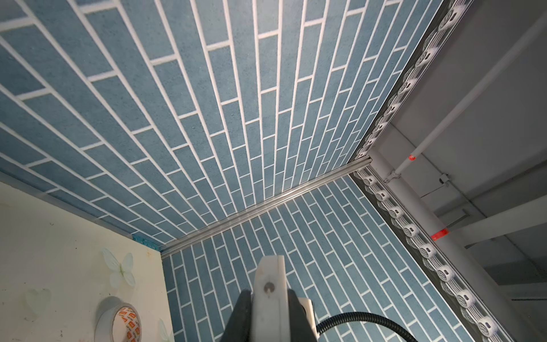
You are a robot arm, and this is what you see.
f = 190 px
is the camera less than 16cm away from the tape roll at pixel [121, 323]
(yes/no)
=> No.
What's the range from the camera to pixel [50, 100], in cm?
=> 25.8cm, roughly.
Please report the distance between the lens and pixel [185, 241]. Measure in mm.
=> Depth: 740mm.
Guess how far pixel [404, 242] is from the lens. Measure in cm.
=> Roughly 72.8cm.
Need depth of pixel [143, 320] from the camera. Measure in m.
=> I'd say 0.459m.
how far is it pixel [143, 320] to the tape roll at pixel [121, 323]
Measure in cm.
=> approx 7.5cm
